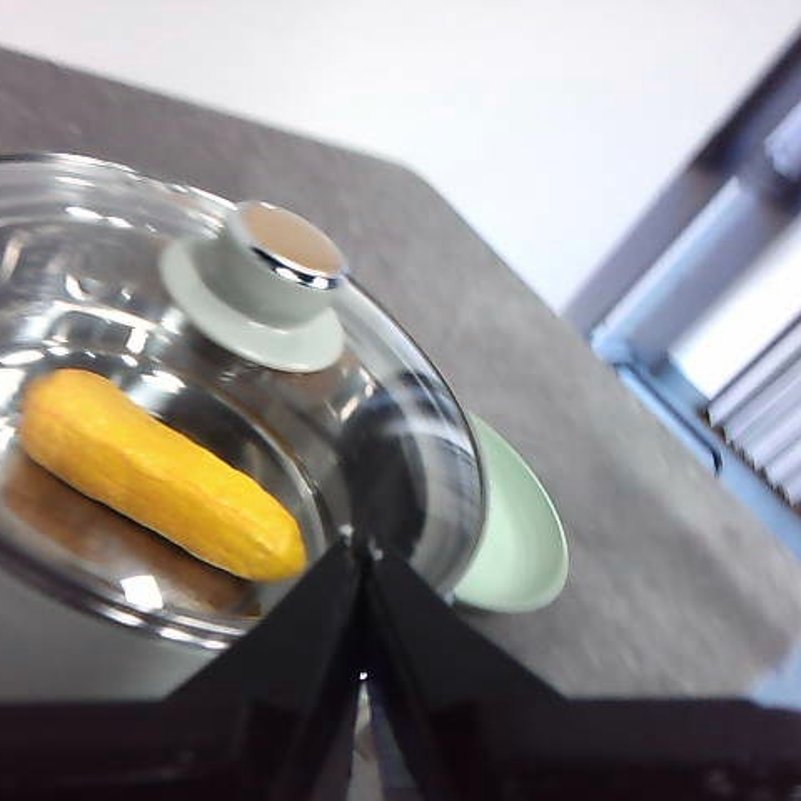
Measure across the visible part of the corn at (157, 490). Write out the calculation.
Real size ≈ 4.1 cm
Edge pixels: (137, 521), (191, 439)
Size in the image = sqrt((191 - 137)^2 + (521 - 439)^2) = 98 px
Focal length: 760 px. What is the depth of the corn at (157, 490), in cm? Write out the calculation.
Distance from the camera = focal length * real size / size in the image = 760 * 4.1 / 98 = 31.8 cm
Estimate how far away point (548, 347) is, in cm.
90.4
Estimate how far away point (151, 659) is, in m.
0.198
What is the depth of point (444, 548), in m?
0.299
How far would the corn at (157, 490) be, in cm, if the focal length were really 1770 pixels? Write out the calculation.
Distance from the camera = focal length * real size / size in the image = 1770 * 4.1 / 98 = 74.1 cm
